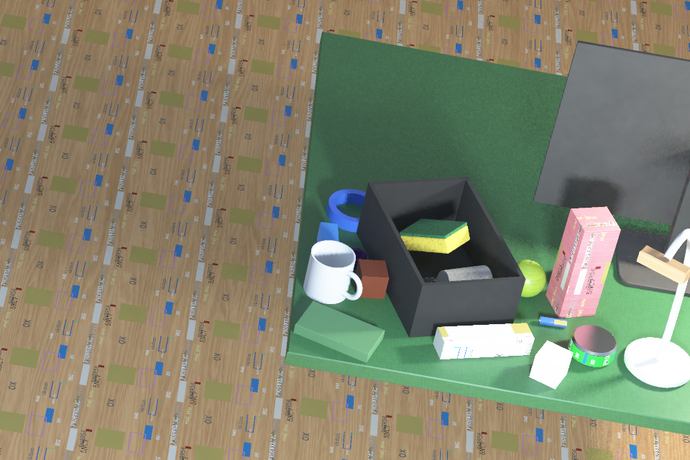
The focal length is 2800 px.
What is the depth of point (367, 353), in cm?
491.5
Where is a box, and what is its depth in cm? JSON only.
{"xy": [483, 341], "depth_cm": 497.2}
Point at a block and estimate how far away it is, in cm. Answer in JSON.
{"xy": [550, 364], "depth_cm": 494.3}
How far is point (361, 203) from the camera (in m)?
5.286
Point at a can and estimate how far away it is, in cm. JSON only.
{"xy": [592, 346], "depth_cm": 502.5}
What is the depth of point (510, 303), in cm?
503.1
